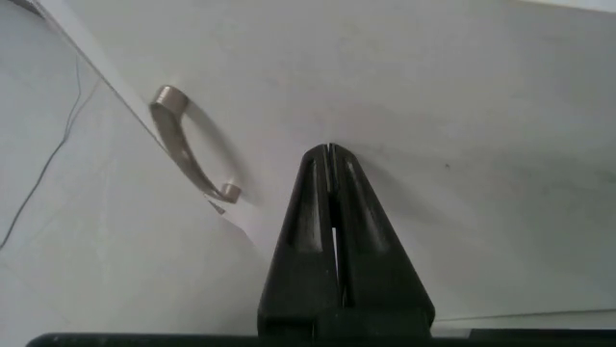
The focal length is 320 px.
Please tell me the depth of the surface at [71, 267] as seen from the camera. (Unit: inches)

37.1 inches.

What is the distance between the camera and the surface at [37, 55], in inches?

52.1 inches.

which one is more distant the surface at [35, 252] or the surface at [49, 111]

The surface at [49, 111].

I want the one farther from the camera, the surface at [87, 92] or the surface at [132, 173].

The surface at [87, 92].

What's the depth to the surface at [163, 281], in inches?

35.5 inches.

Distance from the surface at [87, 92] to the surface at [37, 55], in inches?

13.6 inches.

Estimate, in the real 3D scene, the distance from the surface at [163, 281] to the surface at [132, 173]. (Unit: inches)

15.0 inches.

